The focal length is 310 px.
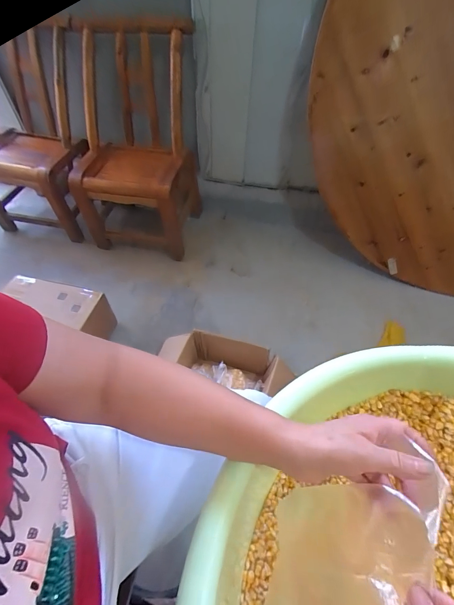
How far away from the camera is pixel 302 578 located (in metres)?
0.296

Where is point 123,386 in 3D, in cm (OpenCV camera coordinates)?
(-10.3, 8.4, 30.6)

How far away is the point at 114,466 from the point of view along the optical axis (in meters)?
0.380

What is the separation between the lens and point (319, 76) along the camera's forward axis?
844 mm

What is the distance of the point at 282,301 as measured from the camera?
125.0cm

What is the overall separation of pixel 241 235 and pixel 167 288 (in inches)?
21.87

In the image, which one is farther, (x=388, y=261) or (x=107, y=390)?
(x=388, y=261)

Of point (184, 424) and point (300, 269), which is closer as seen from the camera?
point (184, 424)

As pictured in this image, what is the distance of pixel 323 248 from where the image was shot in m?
1.381

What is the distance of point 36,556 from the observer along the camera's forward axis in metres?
0.197

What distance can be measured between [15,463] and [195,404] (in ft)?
0.499

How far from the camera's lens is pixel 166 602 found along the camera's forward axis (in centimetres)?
63.3

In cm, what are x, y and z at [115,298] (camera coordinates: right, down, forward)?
(-42.9, -1.6, 119.1)

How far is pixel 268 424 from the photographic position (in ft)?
0.968

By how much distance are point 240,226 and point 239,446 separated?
1.350m

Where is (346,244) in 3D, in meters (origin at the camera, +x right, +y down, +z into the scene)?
(0.497, -0.240, 1.275)

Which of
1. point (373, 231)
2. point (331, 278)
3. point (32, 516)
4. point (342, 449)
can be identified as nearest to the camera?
point (32, 516)

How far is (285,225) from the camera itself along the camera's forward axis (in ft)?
4.851

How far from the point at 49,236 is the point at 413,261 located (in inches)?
60.90

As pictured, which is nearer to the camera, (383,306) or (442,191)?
(442,191)

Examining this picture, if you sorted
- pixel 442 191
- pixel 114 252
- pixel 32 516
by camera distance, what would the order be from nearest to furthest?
1. pixel 32 516
2. pixel 442 191
3. pixel 114 252

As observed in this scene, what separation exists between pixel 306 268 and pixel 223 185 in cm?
57.6

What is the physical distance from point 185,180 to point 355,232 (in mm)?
768
